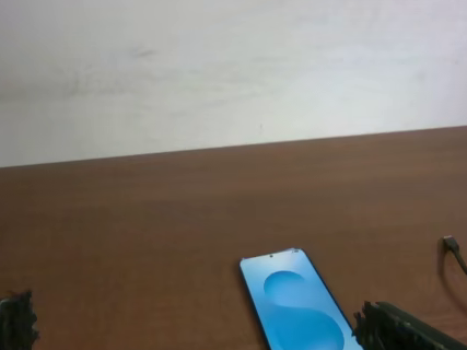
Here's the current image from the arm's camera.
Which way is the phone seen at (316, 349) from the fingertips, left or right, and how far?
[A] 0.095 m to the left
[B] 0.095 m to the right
[B]
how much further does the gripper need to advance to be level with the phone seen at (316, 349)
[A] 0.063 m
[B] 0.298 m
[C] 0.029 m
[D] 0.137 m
[D]
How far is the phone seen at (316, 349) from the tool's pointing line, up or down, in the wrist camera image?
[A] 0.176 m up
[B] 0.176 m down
[B]
